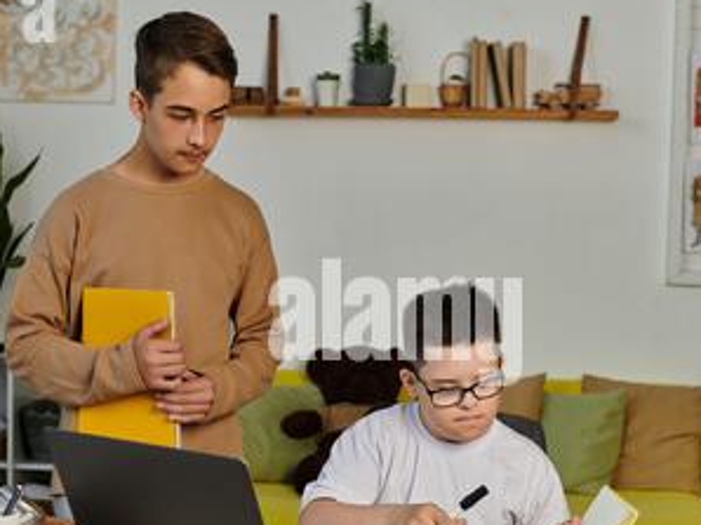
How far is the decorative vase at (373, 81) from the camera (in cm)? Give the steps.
Endpoints: (351, 84), (394, 84)
Real span ≈ 13.1 cm
Span in the image = 394 − 351 = 43 px
Focal length ≈ 1500 px
Depth = focal length × real span / span in the image = 1500 × 13.1 / 43 = 457.0 cm
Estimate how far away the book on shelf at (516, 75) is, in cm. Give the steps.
Endpoints: (517, 41), (517, 109)
Real span ≈ 20.6 cm
Span in the image = 109 − 41 = 68 px
Depth = focal length × real span / span in the image = 1500 × 20.6 / 68 = 454.4 cm
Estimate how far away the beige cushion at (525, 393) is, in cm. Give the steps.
Endpoints: (536, 373), (536, 420)
Real span ≈ 13.9 cm
Span in the image = 420 − 373 = 47 px
Depth = focal length × real span / span in the image = 1500 × 13.9 / 47 = 443.6 cm
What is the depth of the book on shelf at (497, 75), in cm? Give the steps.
Endpoints: (495, 42), (503, 108)
Real span ≈ 20.1 cm
Span in the image = √((503 − 495)² + (108 − 42)²) = 66 px
Depth = focal length × real span / span in the image = 1500 × 20.1 / 66 = 456.8 cm
